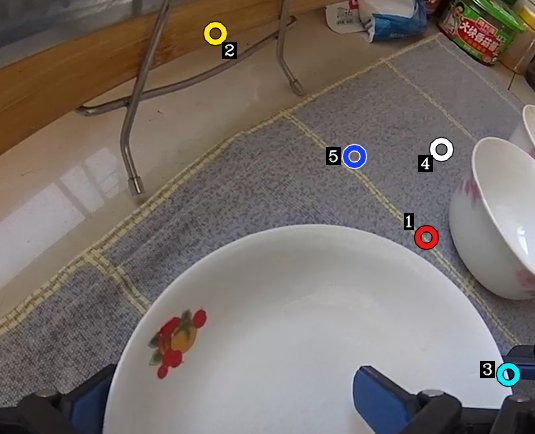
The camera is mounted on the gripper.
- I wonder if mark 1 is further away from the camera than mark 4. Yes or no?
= no
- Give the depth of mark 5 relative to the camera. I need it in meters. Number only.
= 0.257
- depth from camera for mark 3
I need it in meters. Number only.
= 0.167
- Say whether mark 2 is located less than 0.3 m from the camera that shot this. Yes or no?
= yes
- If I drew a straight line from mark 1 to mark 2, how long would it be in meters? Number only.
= 0.171
